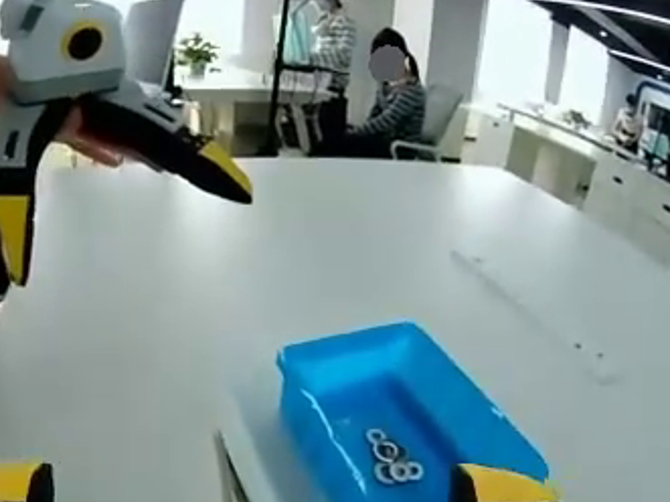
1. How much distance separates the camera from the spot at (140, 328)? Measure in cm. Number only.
34.8
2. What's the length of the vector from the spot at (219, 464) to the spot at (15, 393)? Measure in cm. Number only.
17.2
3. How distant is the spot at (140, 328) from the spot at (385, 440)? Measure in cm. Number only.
23.1
